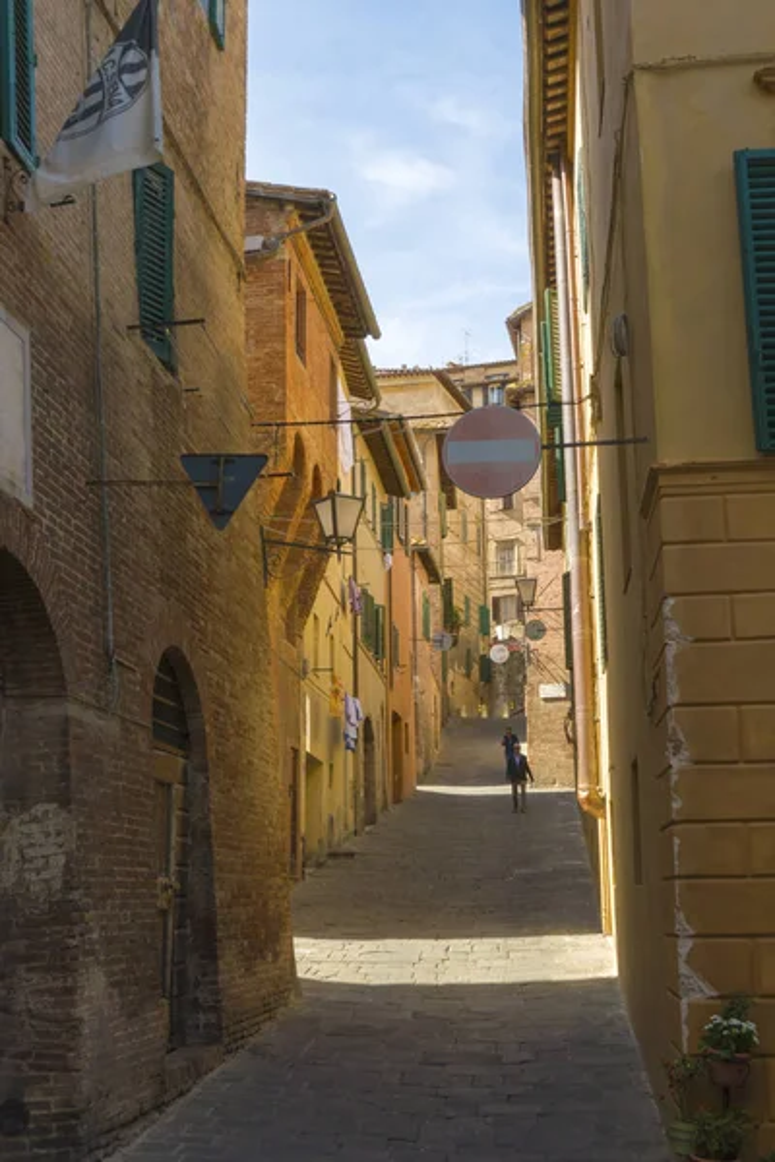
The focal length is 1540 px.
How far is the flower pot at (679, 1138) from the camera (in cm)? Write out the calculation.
Opposite edges: (683, 1120), (683, 1161)
Physical size ≈ 18.8 cm
Size in the image = 1161 - 1120 = 41 px
Depth = focal length × physical size / size in the image = 1540 × 18.8 / 41 = 706.1 cm
